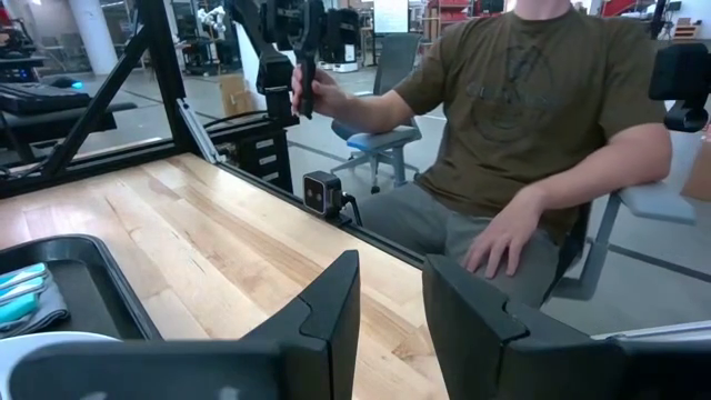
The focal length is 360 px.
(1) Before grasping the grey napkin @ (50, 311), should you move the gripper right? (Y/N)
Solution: N
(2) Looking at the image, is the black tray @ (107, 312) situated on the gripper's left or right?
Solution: Left
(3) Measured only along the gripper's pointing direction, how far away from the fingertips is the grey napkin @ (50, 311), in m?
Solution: 0.16 meters
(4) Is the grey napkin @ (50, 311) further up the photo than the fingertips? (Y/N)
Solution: N
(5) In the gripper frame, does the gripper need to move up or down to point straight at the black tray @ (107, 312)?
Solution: Down
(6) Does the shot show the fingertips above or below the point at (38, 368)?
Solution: Above
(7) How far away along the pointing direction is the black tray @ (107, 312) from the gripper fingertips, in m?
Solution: 0.16 meters
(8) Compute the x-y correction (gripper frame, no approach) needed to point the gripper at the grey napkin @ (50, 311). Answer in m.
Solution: Left 0.27 meters / down 0.14 meters
